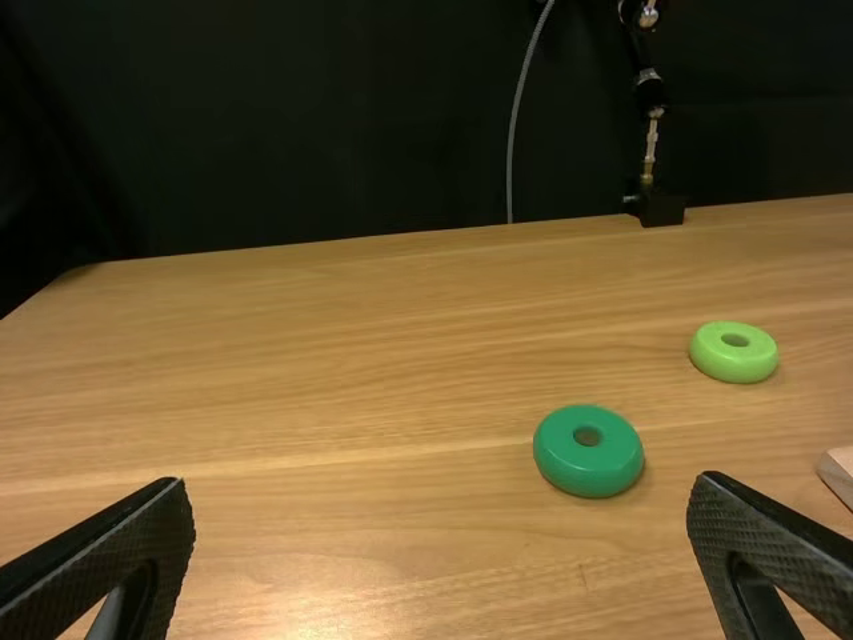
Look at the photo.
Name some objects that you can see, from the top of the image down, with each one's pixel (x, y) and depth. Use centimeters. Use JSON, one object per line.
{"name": "light green ring", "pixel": [736, 352], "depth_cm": 33.4}
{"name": "dark green ring", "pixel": [585, 451], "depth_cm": 27.1}

